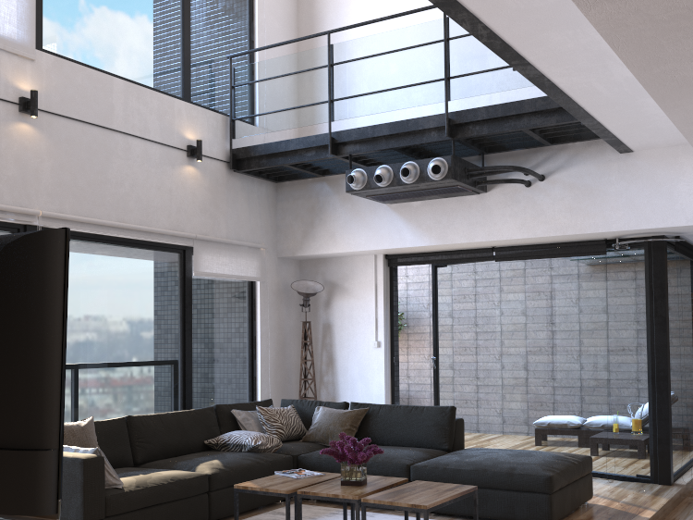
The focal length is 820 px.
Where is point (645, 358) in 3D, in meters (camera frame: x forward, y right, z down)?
(6.87, 2.51, 0.83)

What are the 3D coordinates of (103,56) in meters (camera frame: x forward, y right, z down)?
(6.53, -1.91, -1.59)

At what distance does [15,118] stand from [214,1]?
2.72m

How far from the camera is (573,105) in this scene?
5194 mm

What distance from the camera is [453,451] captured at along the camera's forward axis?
20.8 ft

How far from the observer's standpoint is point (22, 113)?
5.75m

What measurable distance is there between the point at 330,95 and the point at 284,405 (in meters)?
2.71

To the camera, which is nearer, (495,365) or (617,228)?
(617,228)

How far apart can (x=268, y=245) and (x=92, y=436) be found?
325cm

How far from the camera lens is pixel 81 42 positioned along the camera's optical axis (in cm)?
635

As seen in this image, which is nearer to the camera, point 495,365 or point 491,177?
point 491,177

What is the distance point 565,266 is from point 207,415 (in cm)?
349

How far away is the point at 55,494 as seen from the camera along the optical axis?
6.66 ft

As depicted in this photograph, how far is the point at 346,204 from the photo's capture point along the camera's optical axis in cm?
784

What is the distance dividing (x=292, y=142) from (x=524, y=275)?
253 centimetres

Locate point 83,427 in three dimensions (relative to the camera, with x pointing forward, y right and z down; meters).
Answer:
(5.23, -1.70, 1.08)

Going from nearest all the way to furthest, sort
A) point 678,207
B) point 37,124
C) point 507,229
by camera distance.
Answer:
point 37,124 < point 678,207 < point 507,229

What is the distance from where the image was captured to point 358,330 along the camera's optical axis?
320 inches

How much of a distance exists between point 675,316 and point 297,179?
3.76m

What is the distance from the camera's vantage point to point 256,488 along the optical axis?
15.6 feet

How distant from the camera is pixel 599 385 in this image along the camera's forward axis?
7177 mm

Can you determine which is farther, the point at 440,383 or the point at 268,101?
the point at 440,383

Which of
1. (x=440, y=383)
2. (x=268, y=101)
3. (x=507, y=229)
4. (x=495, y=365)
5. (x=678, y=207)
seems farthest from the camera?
(x=440, y=383)
